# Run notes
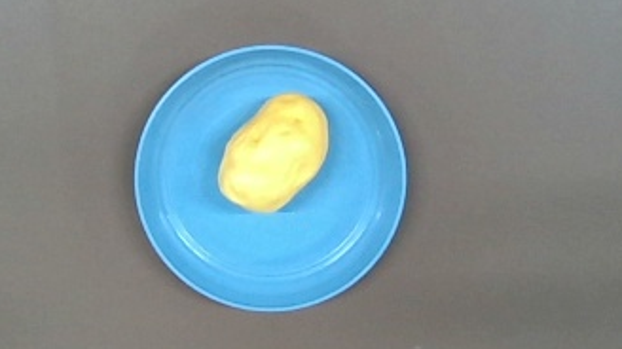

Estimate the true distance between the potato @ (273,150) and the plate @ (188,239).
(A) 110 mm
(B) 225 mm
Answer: (A) 110 mm
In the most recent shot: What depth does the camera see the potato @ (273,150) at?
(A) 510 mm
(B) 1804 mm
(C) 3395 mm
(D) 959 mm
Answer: (A) 510 mm
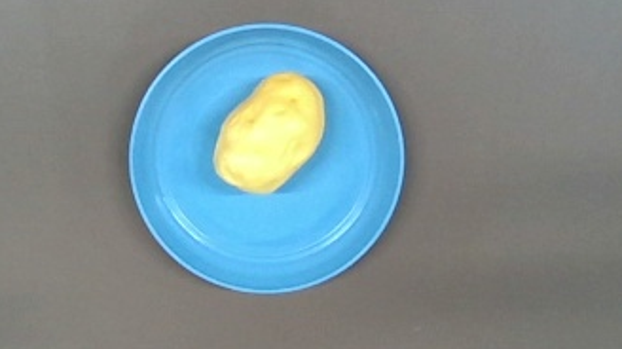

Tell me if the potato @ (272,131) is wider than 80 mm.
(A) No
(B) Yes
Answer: (A) No
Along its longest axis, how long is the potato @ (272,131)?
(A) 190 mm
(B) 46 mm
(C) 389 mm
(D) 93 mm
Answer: (D) 93 mm
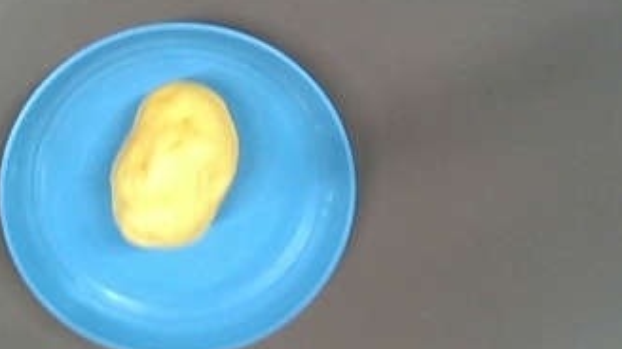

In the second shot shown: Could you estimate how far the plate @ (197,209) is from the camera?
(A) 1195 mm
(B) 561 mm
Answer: (B) 561 mm
